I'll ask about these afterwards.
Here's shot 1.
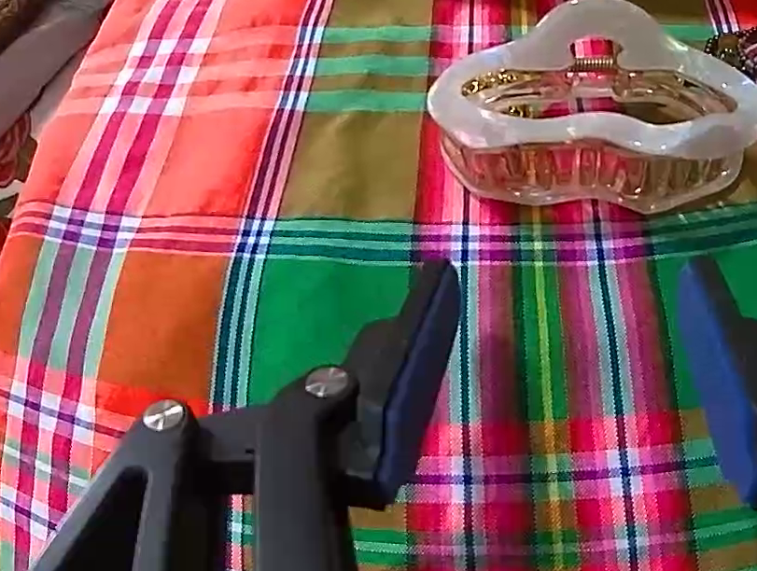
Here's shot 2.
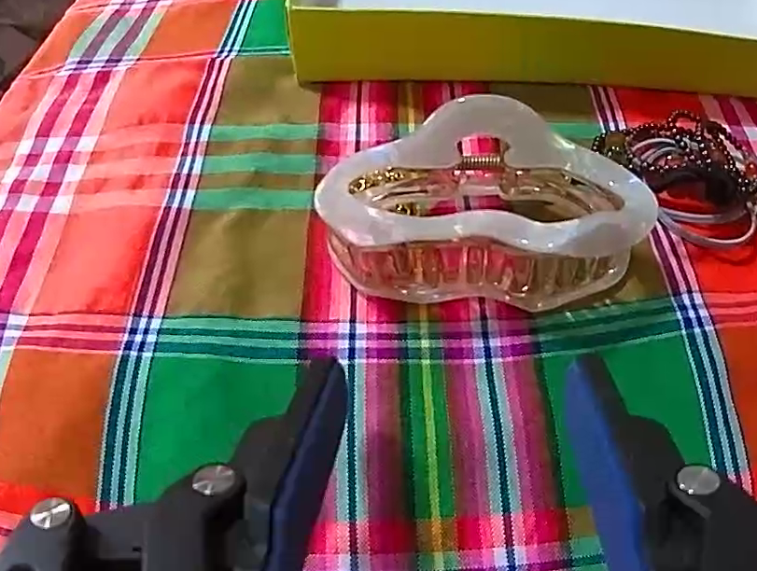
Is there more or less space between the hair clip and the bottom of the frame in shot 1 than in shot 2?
more

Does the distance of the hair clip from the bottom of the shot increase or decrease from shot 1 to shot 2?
decrease

